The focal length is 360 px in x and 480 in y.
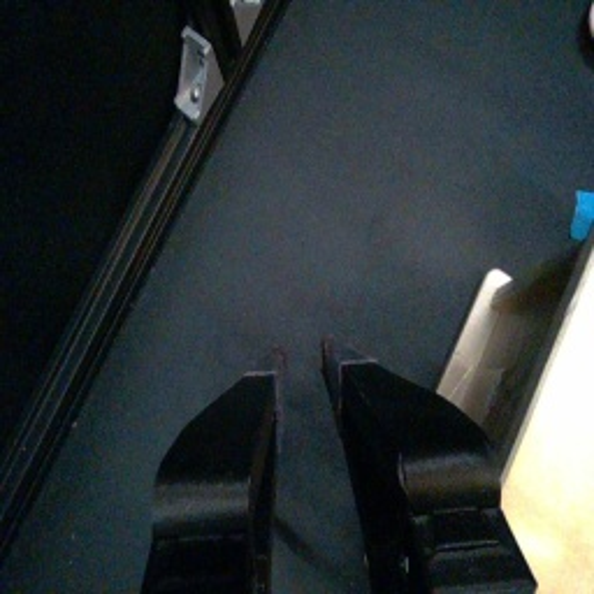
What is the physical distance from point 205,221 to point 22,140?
10.7 centimetres

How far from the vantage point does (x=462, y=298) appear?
22.8 centimetres

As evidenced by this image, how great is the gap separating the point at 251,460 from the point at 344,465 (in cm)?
16.0

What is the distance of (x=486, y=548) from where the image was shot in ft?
0.218

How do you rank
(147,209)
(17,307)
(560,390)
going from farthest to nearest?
(147,209) > (17,307) > (560,390)

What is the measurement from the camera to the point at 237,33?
24.1 cm

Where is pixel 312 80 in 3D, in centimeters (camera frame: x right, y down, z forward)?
(1.1, -11.7, 25.8)

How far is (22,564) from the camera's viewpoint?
0.228 m

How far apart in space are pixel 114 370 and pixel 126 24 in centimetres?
15.7

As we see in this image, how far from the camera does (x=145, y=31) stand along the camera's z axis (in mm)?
201

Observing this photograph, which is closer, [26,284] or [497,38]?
[26,284]

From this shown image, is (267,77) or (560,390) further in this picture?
(267,77)

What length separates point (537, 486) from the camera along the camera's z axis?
0.370ft

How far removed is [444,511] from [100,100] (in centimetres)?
21.3

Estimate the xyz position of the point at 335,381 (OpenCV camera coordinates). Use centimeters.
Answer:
(1.3, 2.2, 12.7)

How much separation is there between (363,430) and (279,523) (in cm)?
14.5

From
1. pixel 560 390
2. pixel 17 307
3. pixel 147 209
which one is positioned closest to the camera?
pixel 560 390

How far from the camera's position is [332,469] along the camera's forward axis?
221mm

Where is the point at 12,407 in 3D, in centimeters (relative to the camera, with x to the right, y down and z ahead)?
(-17.1, 4.9, 21.6)

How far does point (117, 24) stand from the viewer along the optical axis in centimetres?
18.5

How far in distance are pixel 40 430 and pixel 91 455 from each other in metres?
0.032

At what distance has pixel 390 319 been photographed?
230 mm
